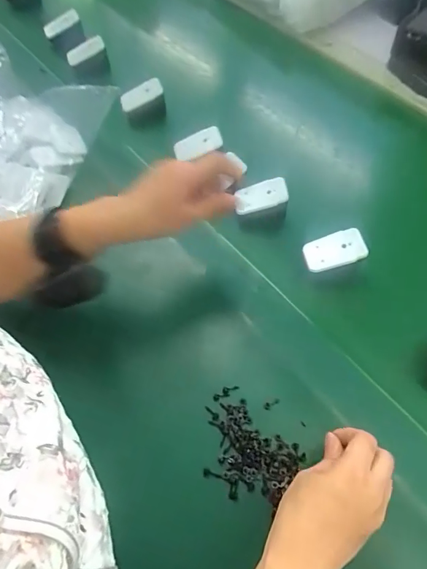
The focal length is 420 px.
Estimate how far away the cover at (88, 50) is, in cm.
69.9
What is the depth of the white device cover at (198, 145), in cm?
59.3
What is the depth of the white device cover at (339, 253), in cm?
49.9
